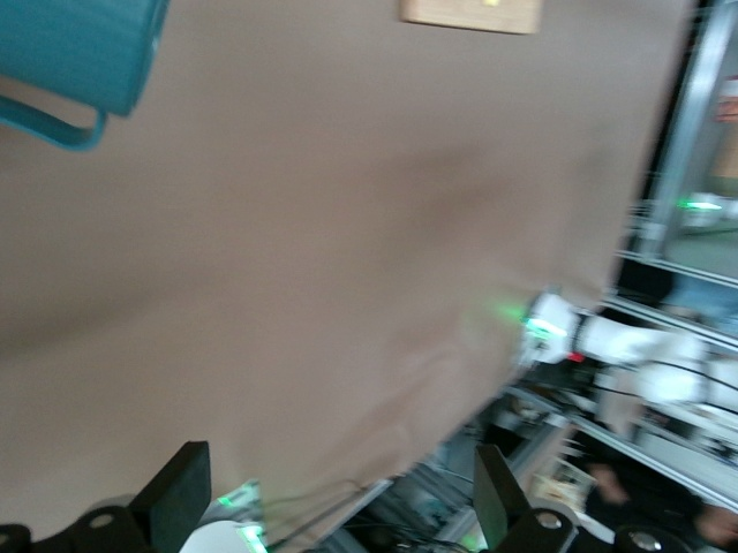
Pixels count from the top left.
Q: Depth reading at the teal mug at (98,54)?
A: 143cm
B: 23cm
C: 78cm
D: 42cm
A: B: 23cm
